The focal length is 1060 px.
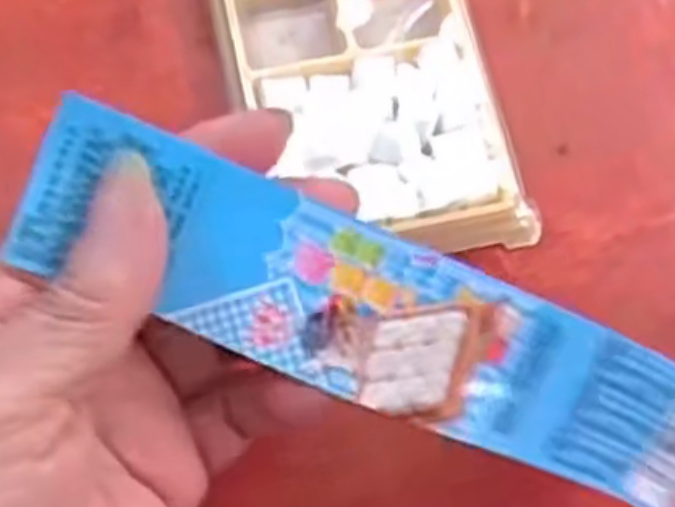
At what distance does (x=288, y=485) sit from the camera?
0.282 meters

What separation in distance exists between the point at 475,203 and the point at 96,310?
0.420 feet

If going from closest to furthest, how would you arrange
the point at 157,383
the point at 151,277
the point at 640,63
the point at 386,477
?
the point at 151,277, the point at 157,383, the point at 386,477, the point at 640,63

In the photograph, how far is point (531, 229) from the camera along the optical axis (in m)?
0.300

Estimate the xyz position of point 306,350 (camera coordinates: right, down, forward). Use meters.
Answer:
(-0.007, 0.021, 0.230)

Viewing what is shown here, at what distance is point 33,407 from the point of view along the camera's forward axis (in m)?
0.194

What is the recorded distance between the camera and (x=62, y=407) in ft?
0.662

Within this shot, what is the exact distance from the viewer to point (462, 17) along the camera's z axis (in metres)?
0.324

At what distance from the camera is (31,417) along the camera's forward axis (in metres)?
0.193

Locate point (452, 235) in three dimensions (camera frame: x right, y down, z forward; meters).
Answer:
(0.032, -0.005, 0.297)

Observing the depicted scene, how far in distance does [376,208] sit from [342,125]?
28 millimetres

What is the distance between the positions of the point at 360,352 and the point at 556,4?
0.512 feet

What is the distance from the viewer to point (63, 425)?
20.1cm

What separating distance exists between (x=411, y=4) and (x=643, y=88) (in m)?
0.075

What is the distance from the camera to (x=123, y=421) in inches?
9.53

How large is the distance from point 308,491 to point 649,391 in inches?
3.68

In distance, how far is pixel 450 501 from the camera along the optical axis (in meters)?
0.285

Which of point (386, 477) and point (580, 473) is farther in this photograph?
point (386, 477)

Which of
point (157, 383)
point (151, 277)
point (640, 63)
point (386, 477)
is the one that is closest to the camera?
point (151, 277)

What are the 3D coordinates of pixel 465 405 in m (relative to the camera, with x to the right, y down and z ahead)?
(0.029, 0.035, 0.243)

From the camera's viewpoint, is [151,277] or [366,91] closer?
[151,277]

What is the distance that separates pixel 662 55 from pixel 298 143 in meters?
0.117
